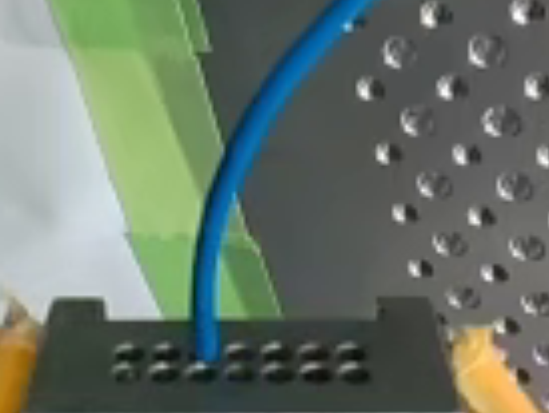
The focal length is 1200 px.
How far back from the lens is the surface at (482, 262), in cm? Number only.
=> 31.6
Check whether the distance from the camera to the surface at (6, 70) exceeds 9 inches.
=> yes
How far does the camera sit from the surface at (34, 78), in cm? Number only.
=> 33.1
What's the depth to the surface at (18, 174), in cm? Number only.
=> 36.3
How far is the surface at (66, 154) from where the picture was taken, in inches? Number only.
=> 13.7
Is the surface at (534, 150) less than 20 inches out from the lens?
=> yes
